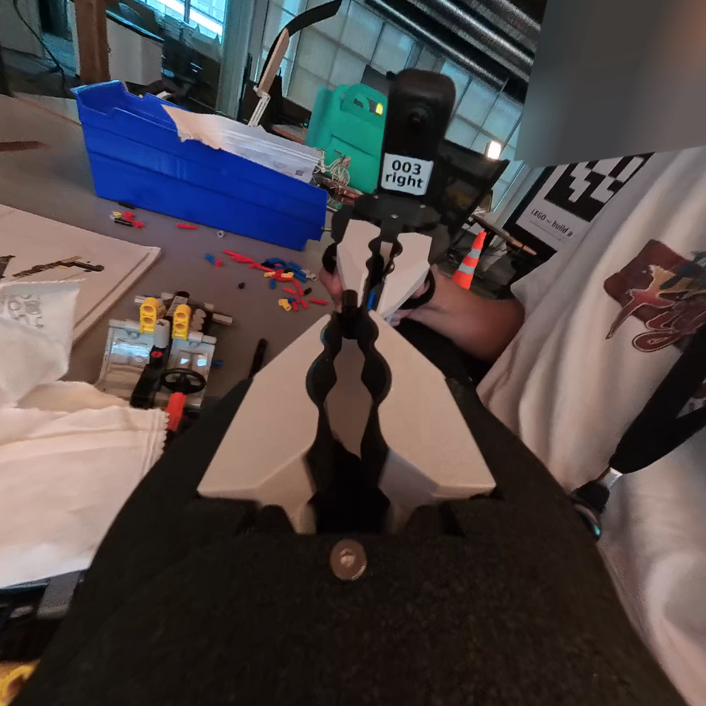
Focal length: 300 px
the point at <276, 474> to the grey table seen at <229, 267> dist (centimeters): 34.5
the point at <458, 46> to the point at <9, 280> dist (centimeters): 721.5
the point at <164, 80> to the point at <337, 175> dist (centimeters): 64.4
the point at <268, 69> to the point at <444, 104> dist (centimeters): 135.5
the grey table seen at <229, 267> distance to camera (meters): 0.357
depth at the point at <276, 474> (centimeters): 6.7
